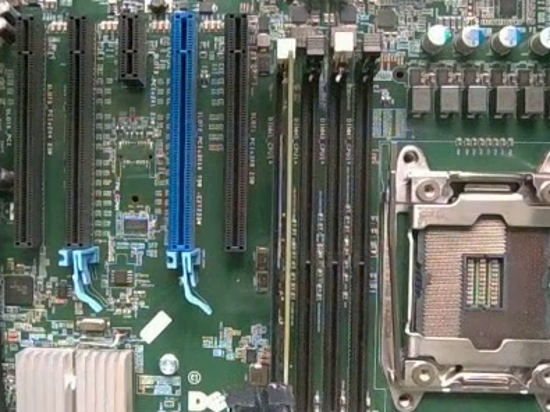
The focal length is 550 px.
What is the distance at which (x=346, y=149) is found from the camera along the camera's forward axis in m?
0.216

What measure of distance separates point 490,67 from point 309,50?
7.4cm

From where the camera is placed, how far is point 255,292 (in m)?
0.216

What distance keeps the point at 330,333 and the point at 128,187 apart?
98 mm

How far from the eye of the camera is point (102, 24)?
0.215 meters

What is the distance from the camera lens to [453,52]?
220 mm

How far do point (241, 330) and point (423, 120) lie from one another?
0.108m

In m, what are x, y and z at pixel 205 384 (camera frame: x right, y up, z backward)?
(-0.028, -0.071, -0.214)

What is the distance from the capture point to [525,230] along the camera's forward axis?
8.56 inches

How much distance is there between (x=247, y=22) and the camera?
20.9 centimetres

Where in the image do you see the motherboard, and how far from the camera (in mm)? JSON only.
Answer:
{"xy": [127, 177], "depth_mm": 214}

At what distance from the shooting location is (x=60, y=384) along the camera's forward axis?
0.657ft

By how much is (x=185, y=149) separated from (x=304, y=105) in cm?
4.9

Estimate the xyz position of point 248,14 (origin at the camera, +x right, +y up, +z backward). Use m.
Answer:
(-0.011, 0.075, -0.217)

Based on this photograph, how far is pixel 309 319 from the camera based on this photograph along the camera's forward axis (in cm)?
21.3

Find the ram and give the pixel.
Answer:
(290, 228)
